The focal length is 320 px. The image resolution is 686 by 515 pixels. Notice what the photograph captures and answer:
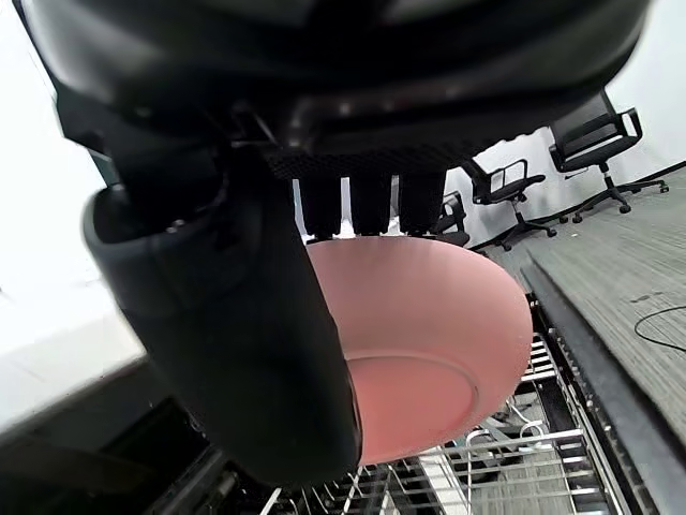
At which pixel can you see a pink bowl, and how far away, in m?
(429,354), 0.103 m

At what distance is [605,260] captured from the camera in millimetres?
1745

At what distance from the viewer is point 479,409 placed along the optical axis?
12.5 centimetres

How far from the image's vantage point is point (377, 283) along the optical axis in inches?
3.90

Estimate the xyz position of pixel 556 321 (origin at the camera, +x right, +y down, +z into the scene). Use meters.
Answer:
(0.165, 0.045, 0.256)

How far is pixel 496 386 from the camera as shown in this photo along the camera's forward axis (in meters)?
0.119

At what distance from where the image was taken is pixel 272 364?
61 mm

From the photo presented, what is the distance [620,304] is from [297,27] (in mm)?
1688

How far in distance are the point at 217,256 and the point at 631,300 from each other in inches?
66.91

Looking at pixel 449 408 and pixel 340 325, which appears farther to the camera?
pixel 449 408

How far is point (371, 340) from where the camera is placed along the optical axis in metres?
0.098

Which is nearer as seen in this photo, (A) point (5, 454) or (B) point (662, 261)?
(A) point (5, 454)

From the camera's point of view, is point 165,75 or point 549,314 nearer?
point 165,75

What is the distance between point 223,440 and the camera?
2.75 inches

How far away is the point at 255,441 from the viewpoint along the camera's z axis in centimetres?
7.1

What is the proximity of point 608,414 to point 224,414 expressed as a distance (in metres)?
0.218

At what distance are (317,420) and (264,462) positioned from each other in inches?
0.71

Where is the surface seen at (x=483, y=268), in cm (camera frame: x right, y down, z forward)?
(4.6, 0.2, 10.9)
